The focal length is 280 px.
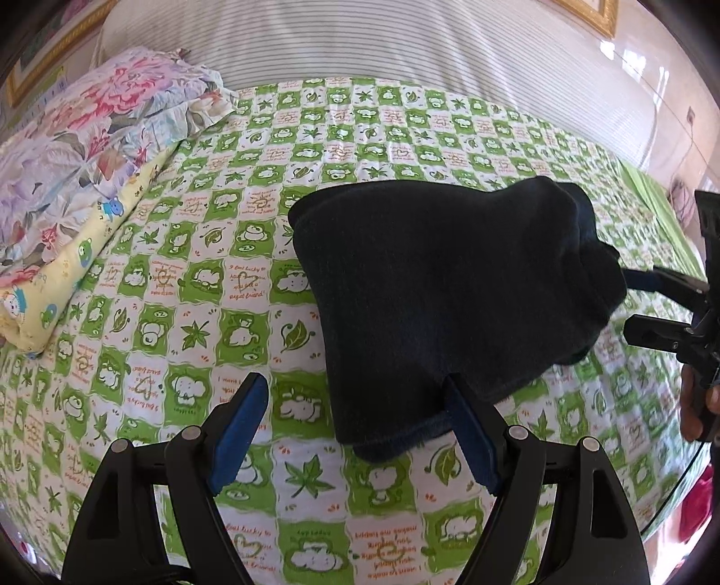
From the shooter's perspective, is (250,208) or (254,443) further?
(250,208)

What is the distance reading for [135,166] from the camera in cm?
22.9

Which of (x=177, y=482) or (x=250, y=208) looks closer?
(x=177, y=482)

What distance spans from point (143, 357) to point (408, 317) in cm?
19.5

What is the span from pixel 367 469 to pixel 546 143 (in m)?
0.591

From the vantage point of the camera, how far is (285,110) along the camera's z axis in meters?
0.349

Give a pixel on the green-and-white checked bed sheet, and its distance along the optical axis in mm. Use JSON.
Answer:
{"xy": [189, 279], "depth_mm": 206}

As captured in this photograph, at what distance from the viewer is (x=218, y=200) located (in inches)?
10.17

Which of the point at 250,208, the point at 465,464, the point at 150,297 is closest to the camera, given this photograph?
the point at 465,464

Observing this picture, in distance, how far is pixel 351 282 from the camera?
140 millimetres

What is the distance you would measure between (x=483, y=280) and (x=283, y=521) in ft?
0.591

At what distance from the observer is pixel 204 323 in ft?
0.617

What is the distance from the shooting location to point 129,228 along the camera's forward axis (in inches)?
9.24

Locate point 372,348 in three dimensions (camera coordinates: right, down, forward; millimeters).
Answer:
(8, 22, 128)

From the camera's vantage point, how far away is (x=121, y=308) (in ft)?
0.604

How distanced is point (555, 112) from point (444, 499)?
0.714 metres

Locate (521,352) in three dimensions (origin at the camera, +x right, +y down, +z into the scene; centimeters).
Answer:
(9.3, 2.8, 13.4)

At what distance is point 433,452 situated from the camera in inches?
5.85
